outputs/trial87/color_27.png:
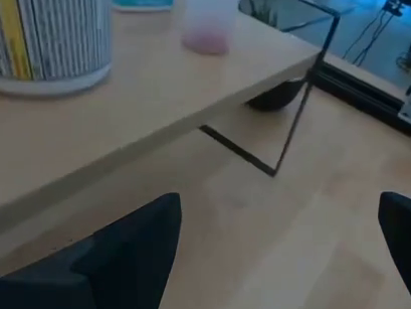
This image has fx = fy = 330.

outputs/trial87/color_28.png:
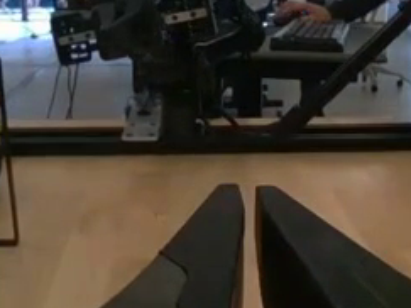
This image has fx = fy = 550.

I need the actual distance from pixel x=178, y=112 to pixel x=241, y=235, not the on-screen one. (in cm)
I'd say 67.9 centimeters.

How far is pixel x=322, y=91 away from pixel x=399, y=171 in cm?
About 14.5 centimeters apart.

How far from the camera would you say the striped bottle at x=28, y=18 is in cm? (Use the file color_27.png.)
The striped bottle at x=28, y=18 sits about 12.3 centimeters away.

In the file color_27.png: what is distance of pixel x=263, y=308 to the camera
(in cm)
24.1 centimeters, roughly.

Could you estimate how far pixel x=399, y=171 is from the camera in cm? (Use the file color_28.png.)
Somewhere near 70.0 centimeters.

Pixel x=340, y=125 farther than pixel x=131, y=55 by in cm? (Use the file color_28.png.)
Depth difference is 25.7 centimeters.

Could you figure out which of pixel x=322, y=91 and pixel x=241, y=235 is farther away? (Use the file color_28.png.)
It's pixel x=322, y=91.

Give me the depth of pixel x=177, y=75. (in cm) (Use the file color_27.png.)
18.6 centimeters, roughly.

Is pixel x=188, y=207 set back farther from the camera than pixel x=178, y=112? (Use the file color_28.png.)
No

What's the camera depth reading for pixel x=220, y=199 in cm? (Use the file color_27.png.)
Approximately 32.0 centimeters.

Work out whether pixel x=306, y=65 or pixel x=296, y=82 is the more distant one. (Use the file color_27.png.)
pixel x=296, y=82

